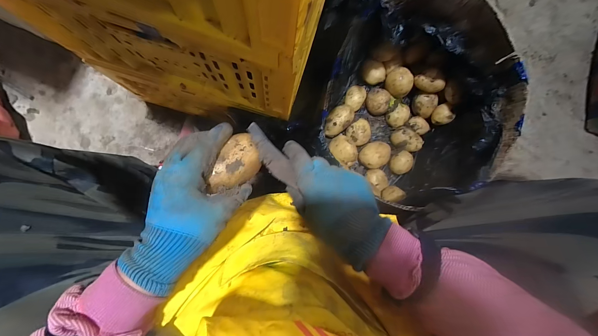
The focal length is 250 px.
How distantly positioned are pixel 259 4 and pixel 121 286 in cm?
25.2

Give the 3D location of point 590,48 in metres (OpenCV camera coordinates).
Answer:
(1.144, -0.467, 0.987)

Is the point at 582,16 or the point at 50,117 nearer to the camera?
the point at 50,117

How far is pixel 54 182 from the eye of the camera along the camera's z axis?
0.944 ft

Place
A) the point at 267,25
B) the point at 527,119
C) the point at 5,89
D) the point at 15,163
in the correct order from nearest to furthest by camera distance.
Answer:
the point at 267,25
the point at 15,163
the point at 5,89
the point at 527,119

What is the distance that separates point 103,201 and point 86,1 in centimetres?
22.4

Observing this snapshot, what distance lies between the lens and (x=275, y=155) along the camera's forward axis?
301mm

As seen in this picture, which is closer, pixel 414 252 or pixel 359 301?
pixel 414 252

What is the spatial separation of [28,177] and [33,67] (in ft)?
2.137

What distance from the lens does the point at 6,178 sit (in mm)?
256

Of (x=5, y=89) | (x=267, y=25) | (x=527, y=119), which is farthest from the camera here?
(x=527, y=119)

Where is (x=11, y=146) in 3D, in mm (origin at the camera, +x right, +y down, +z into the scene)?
(-328, -25, 287)

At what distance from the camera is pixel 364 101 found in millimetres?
752

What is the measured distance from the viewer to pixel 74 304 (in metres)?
0.213

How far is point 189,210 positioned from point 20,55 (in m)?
0.853

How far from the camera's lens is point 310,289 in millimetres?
283

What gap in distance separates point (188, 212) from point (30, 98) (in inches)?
31.41

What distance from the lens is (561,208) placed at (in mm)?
280

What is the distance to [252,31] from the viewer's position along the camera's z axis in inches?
8.52

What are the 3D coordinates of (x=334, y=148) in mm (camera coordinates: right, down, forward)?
(96, -53, 675)

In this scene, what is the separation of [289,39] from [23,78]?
88.1cm

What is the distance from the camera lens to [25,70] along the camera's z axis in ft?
2.226

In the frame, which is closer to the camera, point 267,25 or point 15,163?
point 267,25
